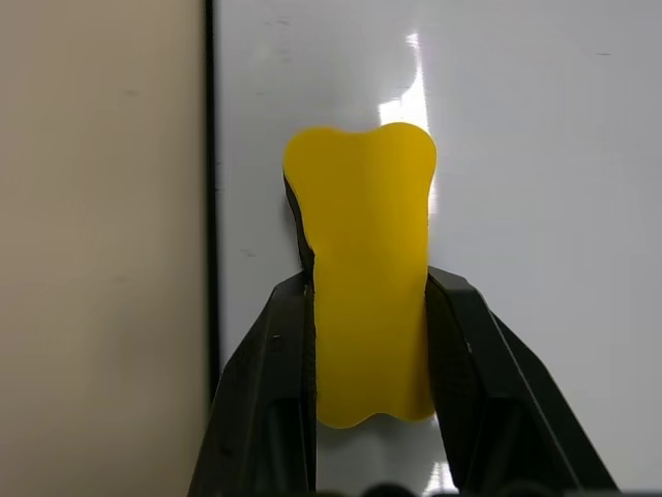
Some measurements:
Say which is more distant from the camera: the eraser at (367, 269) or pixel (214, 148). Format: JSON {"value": "pixel (214, 148)"}
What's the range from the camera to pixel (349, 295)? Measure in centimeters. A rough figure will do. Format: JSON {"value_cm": 9}
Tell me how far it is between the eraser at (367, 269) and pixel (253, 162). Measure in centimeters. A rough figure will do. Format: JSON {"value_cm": 4}
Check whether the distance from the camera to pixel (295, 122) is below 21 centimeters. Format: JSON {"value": true}
